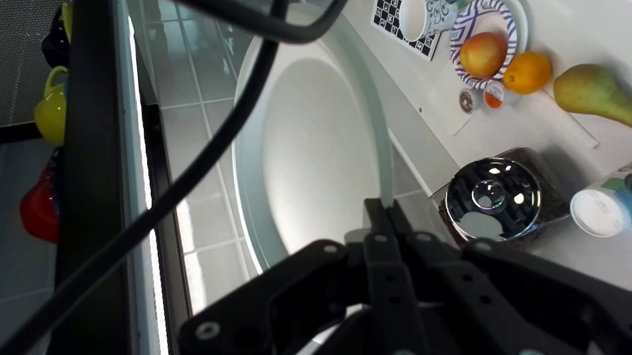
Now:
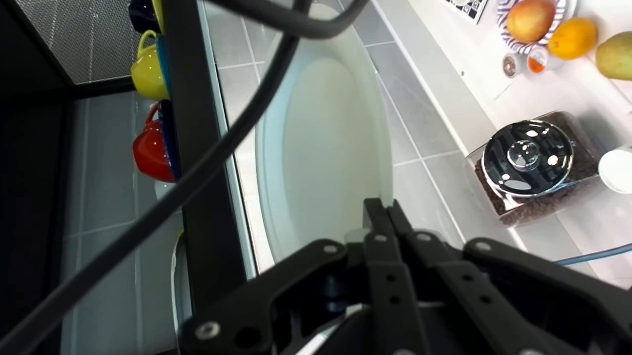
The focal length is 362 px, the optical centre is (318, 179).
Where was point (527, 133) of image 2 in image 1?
[490, 170]
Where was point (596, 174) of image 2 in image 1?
[567, 215]
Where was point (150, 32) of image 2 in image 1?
[61, 68]
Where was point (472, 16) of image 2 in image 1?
[425, 52]
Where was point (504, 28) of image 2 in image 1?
[458, 64]
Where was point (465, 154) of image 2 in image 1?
[428, 193]
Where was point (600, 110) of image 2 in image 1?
[562, 145]
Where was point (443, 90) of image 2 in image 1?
[401, 128]
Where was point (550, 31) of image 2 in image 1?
[504, 66]
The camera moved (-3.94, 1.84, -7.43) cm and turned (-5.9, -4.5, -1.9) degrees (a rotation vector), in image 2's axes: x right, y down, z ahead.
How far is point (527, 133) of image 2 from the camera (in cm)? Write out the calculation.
Match in image 1: (490, 170)
Lens distortion: small
With the camera's turn undone = (490, 170) rotated by (5.9, 4.5, 1.9) degrees = (529, 138)
Disparity in y = 138 - 133 = 5 px, too small to triangulate
Depth by eye ≈ 58.9 cm
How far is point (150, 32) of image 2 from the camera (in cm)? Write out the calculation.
Match in image 1: (61, 68)
Lens distortion: small
With the camera's turn undone = (61, 68) rotated by (5.9, 4.5, 1.9) degrees = (97, 25)
Disparity in x = 97 - 150 = -53 px
Pixels from centre = 97 - 318 = -221 px
Depth = (focal length · move right - pixels from centre · move ahead) / disparity = (362 · (-3.94) - (-221) · (-7.43)) / (-53) = (-1426.28 - 1642.03) / (-53) = -3068.31 / (-53) = 57.9 cm
